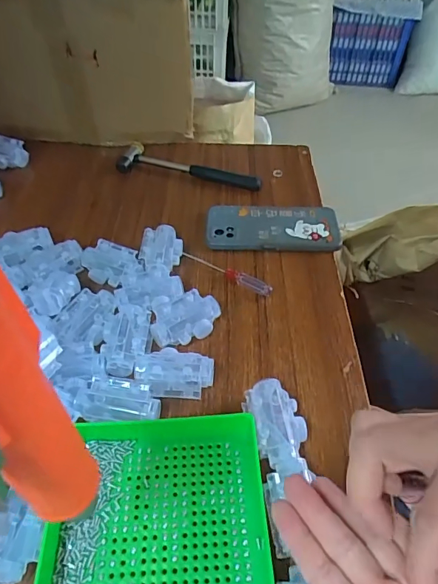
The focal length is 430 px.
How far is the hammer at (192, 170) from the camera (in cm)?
62.9
